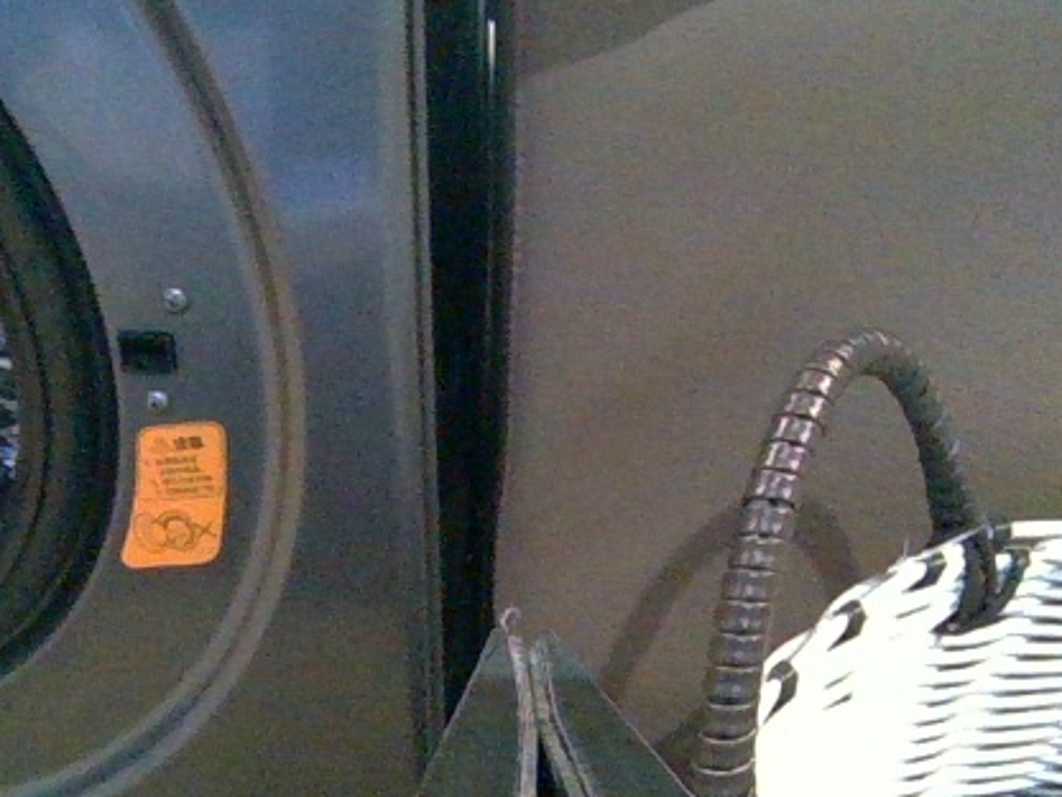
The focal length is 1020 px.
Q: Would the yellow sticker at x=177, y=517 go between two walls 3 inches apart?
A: yes
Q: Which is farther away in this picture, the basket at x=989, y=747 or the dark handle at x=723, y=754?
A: The basket lies farther out.
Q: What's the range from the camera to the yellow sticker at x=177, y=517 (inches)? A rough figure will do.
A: That's 14 inches.
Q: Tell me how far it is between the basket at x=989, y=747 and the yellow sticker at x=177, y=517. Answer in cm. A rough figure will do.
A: Close to 30 centimeters.
